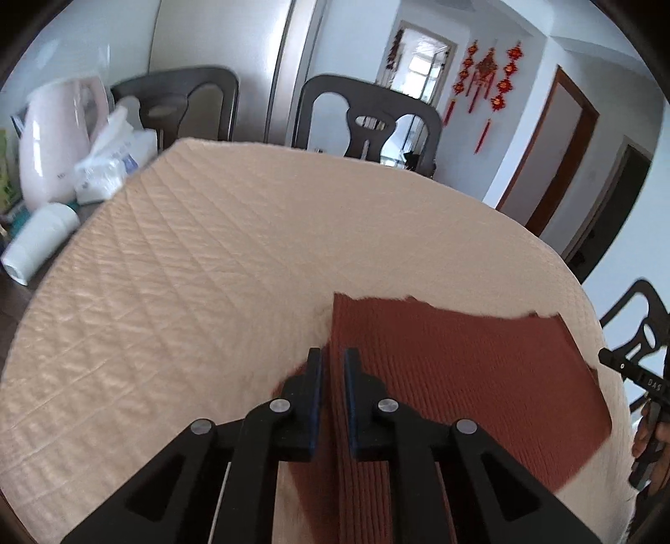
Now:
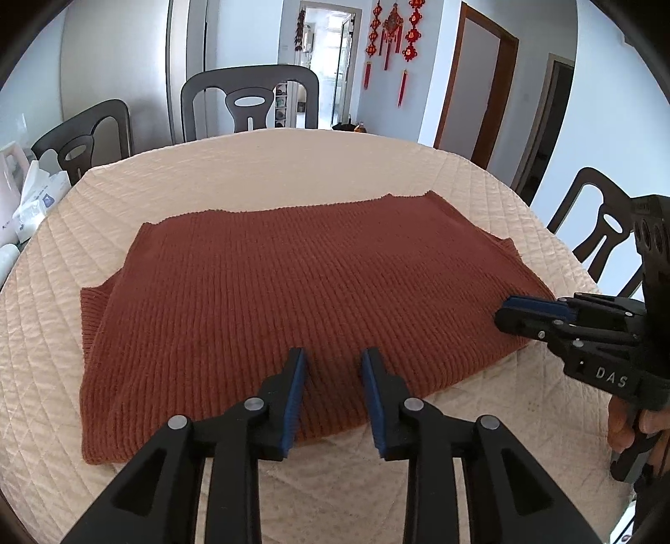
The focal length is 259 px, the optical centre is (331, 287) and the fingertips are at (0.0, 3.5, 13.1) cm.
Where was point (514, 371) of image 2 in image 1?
[584, 476]
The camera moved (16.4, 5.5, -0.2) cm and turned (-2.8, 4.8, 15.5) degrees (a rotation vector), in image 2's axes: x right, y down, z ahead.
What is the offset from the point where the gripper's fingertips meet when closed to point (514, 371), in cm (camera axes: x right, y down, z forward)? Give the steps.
Same point in image 1: (584, 476)
Lens distortion: too large to triangulate
Depth ≈ 14.2 cm
Right of the camera ≈ 12.9 cm
Down from the camera ≈ 5.9 cm
Offset = (right, down, depth) - fingertips = (12.9, 5.9, 14.2) - (0.0, 3.5, 13.1) = (12.9, 2.4, 1.1) cm
Between the fingers? no
